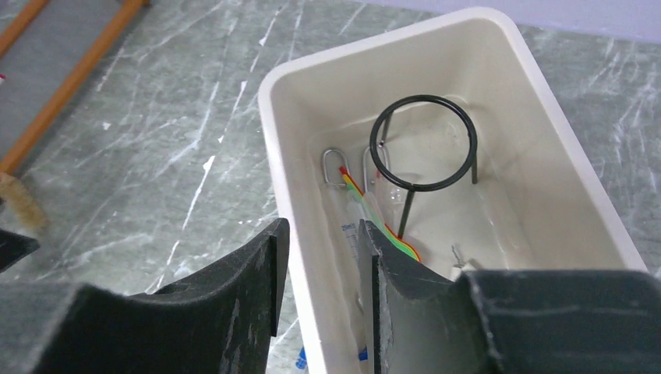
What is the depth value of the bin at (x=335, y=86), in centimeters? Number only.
30.9
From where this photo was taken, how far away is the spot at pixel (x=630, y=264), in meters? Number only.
0.204
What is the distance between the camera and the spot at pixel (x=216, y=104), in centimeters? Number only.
45.8
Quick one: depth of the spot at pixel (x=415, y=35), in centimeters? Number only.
27.3
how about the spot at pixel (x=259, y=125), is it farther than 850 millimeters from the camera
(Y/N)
N
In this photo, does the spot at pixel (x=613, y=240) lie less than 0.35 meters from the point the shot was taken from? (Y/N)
Y
